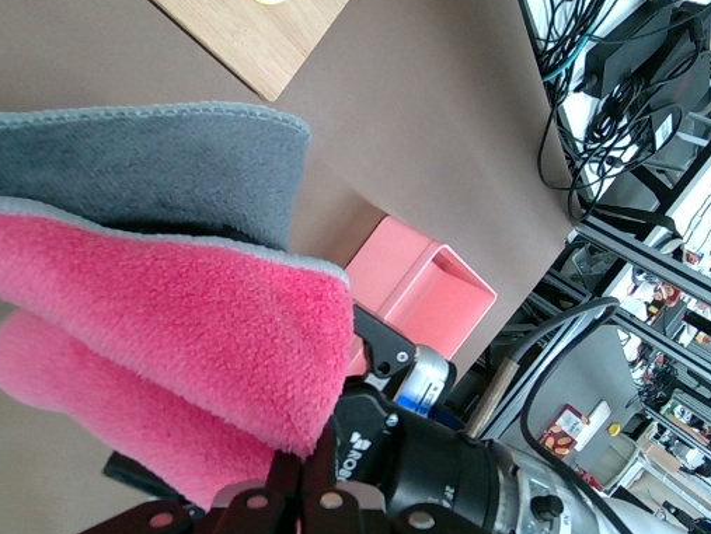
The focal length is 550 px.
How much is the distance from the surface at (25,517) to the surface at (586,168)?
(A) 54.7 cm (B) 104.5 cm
B
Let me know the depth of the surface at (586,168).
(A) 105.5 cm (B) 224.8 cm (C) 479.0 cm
A
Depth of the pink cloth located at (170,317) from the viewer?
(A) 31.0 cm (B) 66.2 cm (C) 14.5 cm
C
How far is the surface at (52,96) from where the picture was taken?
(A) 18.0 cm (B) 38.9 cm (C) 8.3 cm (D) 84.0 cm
B
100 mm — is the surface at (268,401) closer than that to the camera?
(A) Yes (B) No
B
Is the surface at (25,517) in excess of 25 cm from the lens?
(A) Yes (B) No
A
